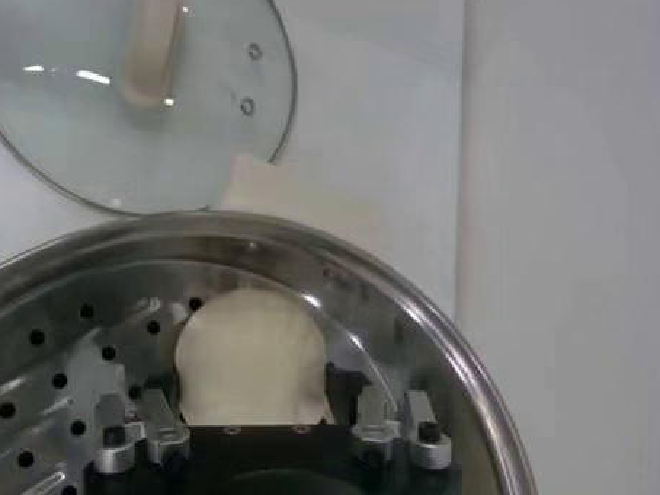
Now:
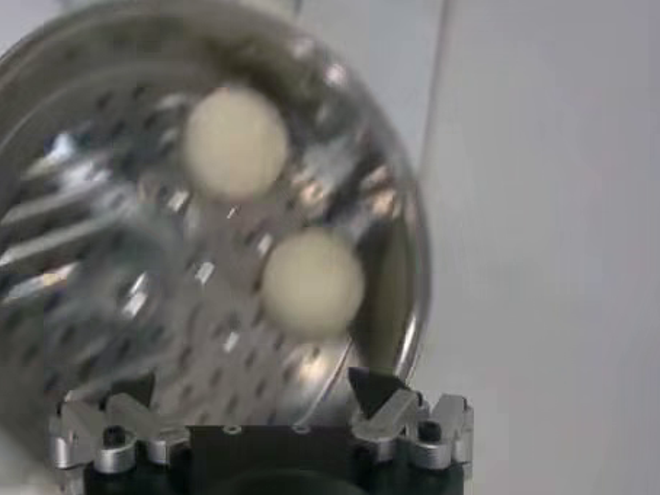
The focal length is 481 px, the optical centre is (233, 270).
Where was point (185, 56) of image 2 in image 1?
[151, 254]
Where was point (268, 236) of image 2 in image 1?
hidden
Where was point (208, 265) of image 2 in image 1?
out of view
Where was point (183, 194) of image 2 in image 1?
hidden
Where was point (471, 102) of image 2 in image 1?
[507, 178]
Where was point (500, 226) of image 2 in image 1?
[554, 322]
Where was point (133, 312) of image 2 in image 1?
out of view
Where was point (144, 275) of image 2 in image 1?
out of view
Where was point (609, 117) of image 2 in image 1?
out of view
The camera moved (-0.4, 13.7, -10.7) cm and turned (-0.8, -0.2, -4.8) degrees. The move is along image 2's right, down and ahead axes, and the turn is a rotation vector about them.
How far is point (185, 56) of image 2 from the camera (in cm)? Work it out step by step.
Match in image 1: (151, 254)
Lens distortion: small
Without the rotation = (151, 254) rotated by (0.8, 0.2, 4.8) degrees = (155, 241)
Parallax in y = 241 - 56 = 185 px
Pixels from centre = 241 - 270 = -29 px
Depth = (focal length · move down - pixels from centre · move ahead) / parallax = (481 · 13.7 - (-29) · (-10.7)) / 185 = (6589.7 - 310.3) / 185 = 6279.4 / 185 = 33.9 cm
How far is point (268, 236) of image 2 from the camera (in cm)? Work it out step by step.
Match in image 1: hidden, so can't triangulate
Depth ≈ 35.7 cm
